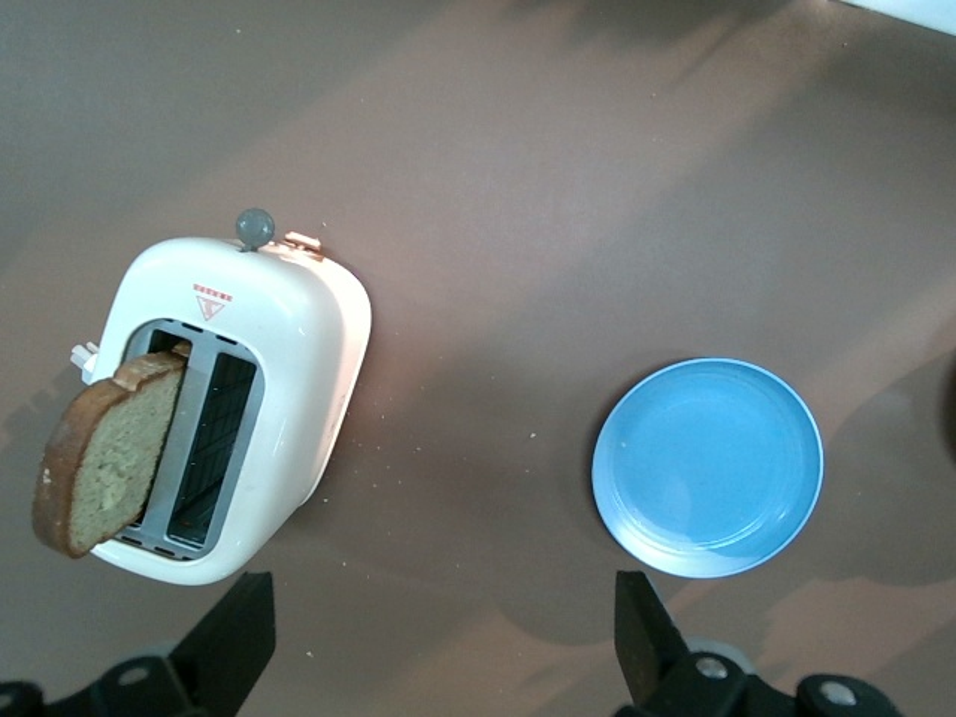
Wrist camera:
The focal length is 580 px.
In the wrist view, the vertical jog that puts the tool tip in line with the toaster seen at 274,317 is 7 cm up.
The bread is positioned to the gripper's left.
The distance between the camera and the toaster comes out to 34 cm.
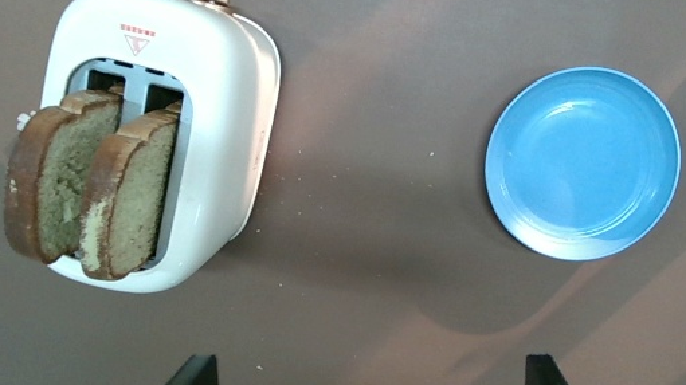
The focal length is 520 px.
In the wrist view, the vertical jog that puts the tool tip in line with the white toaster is 13 cm up.
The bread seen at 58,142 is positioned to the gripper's left.
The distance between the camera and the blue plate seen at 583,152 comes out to 54 cm.
